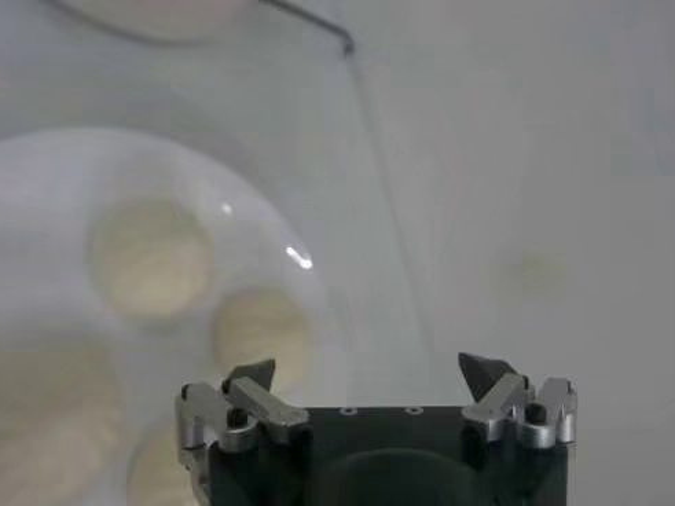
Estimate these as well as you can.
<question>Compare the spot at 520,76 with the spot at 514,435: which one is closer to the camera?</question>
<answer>spot at 514,435</answer>
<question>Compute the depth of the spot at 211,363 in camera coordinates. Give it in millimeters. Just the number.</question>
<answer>322</answer>
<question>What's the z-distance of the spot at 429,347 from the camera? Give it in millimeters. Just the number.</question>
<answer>550</answer>
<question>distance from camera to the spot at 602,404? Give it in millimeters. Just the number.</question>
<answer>449</answer>
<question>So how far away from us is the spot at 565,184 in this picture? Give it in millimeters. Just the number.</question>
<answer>463</answer>
